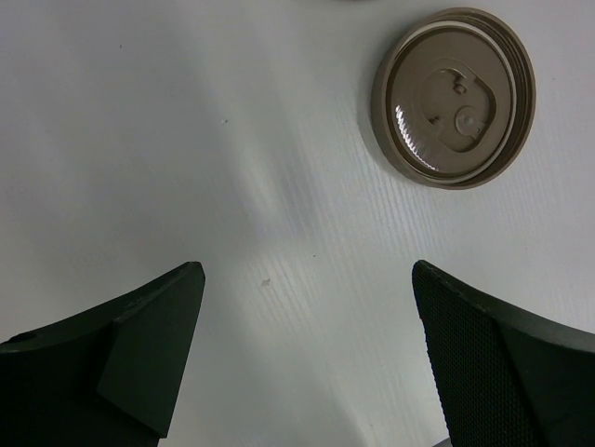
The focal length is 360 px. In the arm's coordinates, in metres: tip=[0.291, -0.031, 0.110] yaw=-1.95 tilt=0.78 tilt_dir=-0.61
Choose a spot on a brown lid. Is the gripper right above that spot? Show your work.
Brown lid: at (453, 92)
Spot straight below the gripper: (275, 237)
Gap right in the image: about 0.125 m
Gap up in the image: about 0.097 m
Image right, in the arm's axes = (cos(yaw), sin(yaw)) = (cos(-1.95), sin(-1.95)) = (-0.370, -0.929)
Image up, in the arm's axes = (-sin(yaw), cos(yaw)) = (0.929, -0.370)
Move = gap right * image right + gap up * image up = 0.125 * (-0.370, -0.929) + 0.097 * (0.929, -0.370) = (0.044, -0.152) m
Goal = tip + move = (0.291, -0.031) + (0.044, -0.152) = (0.335, -0.183) m
Length of the move = sqrt(0.044^2 + (-0.152)^2) = 0.158 m
Lined up (within 0.02 m)? 0.158 >= 0.02, so no
